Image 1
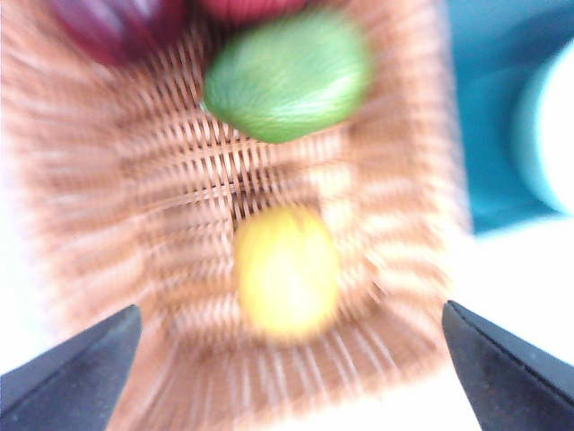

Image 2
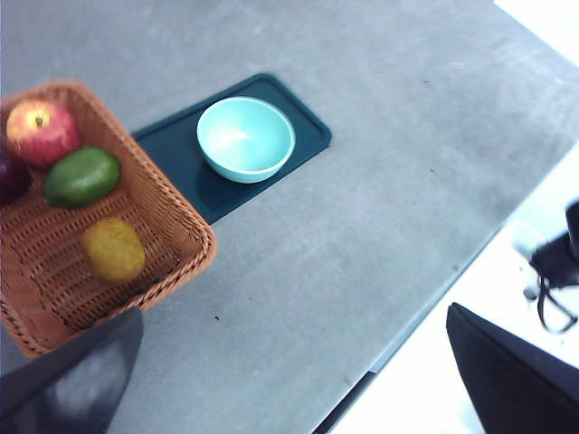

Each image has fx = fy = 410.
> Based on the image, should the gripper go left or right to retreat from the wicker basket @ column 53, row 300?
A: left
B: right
B
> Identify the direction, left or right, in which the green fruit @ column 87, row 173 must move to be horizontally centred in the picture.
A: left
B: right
B
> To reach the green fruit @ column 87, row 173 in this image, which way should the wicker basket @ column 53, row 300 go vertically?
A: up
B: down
A
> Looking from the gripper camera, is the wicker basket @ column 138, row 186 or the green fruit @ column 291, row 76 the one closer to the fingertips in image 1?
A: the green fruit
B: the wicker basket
A
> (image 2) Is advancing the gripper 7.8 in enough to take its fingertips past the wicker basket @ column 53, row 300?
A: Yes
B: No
B
